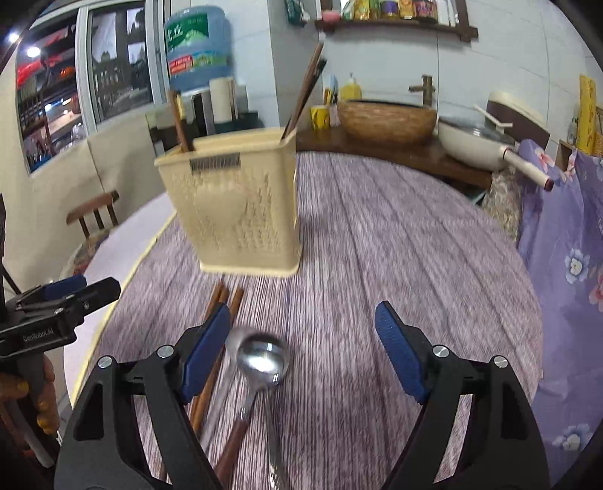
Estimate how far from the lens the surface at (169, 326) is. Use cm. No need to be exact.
22 cm
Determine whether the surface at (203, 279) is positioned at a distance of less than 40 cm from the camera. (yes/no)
yes
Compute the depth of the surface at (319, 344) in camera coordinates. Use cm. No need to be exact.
20 cm
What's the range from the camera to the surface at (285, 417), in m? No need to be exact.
0.15 m
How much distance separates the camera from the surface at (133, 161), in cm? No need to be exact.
78 cm
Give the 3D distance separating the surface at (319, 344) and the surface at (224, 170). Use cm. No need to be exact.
18 cm
